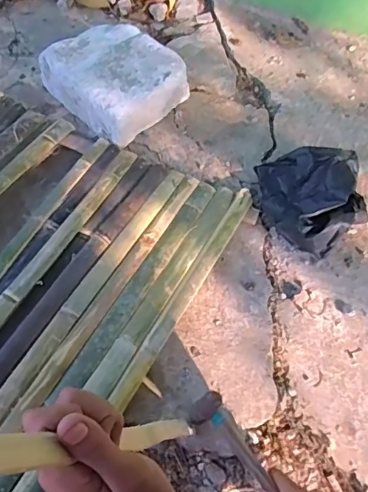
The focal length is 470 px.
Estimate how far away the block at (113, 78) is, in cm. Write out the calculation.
Edges: (62, 39), (150, 127)
Real size ≈ 23.2 cm
Size in pixels = √((150 - 62)² + (127 - 39)²) = 124 px
Depth = focal length · real size / size in pixels = 470 · 23.2 / 124 = 87.9 cm
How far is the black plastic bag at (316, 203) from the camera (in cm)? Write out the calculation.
Edges: (254, 203), (364, 203)
Real size ≈ 18.1 cm
Size in pixels = 364 - 254 = 110 px
Depth = focal length · real size / size in pixels = 470 · 18.1 / 110 = 77.3 cm
